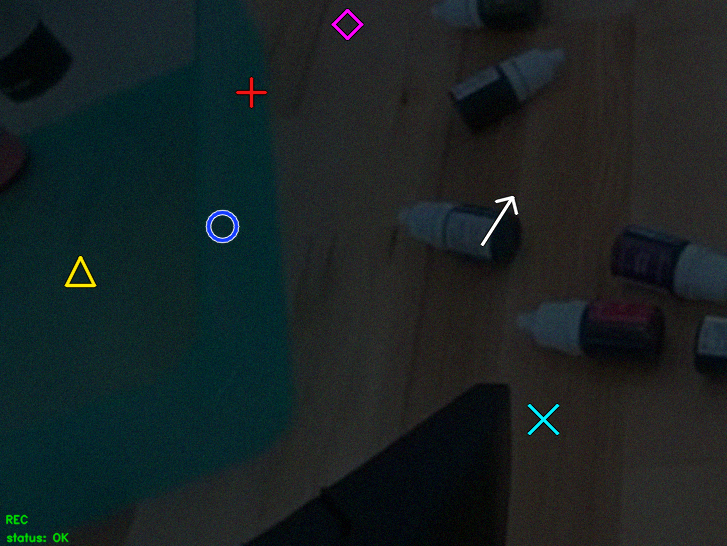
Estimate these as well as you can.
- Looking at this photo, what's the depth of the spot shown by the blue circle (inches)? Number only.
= 12.8
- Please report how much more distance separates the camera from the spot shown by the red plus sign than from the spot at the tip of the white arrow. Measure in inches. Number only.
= 2.9
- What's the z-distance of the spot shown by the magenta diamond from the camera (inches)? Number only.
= 17.9
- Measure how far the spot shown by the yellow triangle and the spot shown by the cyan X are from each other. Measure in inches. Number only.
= 9.1
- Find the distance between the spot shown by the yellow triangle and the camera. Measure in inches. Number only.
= 17.1
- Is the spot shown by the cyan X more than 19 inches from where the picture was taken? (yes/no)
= No.
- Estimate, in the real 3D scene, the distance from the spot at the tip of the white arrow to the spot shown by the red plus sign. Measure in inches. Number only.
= 5.4
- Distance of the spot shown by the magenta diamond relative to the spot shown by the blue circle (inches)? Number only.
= 6.7
